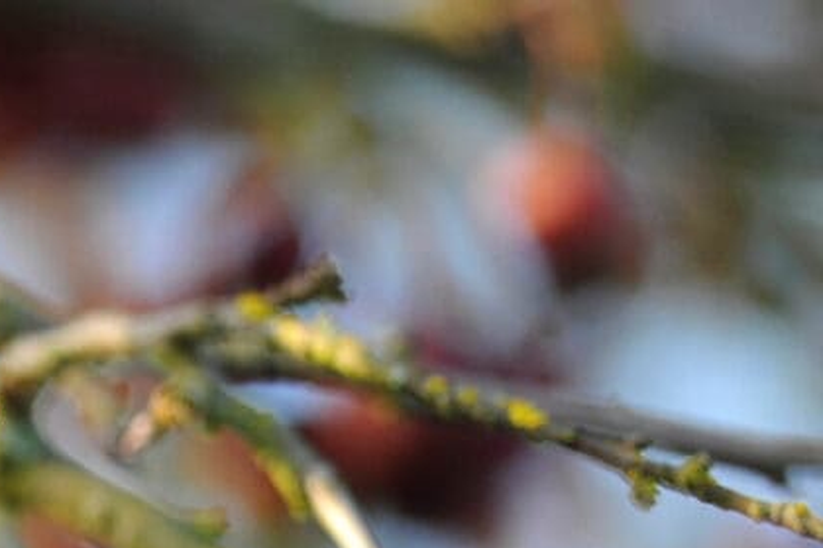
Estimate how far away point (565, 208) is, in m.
6.206
